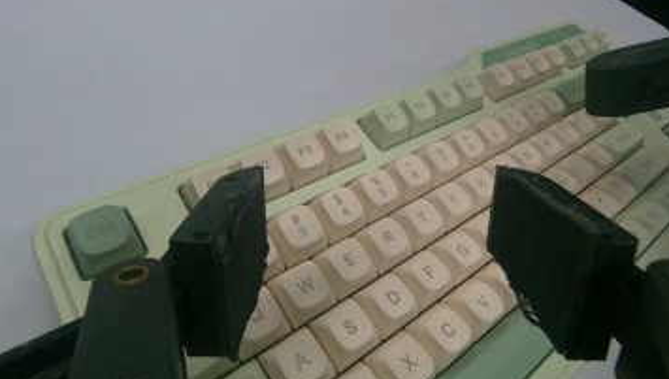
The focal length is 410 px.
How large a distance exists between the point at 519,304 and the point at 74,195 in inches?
7.22

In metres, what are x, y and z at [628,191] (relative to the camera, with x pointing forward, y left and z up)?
(0.201, -0.146, -0.001)

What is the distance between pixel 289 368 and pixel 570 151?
18.6 centimetres

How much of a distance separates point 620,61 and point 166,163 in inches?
7.88

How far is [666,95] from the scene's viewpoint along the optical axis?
16.0 centimetres

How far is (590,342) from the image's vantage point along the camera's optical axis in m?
0.073

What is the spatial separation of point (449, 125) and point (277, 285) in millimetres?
121

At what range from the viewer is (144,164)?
0.188 meters

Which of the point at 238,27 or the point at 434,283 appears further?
the point at 238,27

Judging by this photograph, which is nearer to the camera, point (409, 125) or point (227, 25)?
point (409, 125)

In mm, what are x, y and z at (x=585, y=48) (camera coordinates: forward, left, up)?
(273, -169, 95)

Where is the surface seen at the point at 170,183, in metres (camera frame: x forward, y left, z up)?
(0.148, 0.059, 0.002)

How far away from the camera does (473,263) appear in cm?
15.5

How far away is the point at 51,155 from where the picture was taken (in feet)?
0.592

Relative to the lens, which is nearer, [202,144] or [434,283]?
[434,283]

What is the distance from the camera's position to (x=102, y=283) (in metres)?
0.066

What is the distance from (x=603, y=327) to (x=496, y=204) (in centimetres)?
3.7

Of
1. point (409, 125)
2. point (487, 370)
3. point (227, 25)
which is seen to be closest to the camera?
point (487, 370)

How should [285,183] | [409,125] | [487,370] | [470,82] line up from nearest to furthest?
[487,370]
[285,183]
[409,125]
[470,82]

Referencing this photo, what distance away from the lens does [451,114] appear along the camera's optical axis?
20.3 centimetres

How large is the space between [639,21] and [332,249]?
1.517 ft

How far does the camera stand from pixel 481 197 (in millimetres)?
177

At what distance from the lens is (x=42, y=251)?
0.126m
